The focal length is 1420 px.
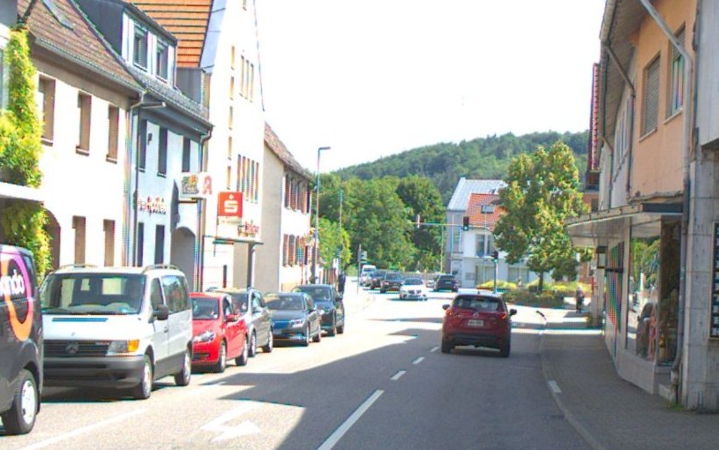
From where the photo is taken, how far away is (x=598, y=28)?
2715 cm

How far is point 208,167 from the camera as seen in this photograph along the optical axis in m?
46.6

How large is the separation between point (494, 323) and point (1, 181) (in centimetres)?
1700

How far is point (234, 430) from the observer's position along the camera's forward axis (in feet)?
52.5

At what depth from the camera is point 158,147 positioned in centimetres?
3771

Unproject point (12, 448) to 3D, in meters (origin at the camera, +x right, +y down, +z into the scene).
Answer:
(-3.36, 2.07, 13.82)

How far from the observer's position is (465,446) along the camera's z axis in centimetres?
1579

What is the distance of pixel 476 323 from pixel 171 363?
17936mm

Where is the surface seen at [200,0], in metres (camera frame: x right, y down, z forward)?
(-5.48, -7.40, 49.86)

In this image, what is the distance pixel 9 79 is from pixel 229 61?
2072 centimetres

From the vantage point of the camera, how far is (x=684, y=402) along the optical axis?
2080 centimetres

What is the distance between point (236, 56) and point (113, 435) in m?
37.2

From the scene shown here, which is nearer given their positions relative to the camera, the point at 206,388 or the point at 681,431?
the point at 681,431

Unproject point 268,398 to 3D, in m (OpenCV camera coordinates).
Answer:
(-1.32, 2.40, 20.68)

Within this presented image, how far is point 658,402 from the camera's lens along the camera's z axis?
2169cm

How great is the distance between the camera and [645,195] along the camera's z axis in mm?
26245

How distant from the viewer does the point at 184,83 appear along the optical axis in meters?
43.3

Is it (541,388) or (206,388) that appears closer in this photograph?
(206,388)

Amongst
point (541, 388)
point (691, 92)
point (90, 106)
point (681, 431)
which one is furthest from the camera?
point (90, 106)

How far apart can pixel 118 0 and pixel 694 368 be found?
28.3m

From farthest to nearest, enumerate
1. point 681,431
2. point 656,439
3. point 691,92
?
point 691,92 > point 681,431 > point 656,439

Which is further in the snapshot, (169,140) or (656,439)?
(169,140)

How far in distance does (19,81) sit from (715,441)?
1684cm
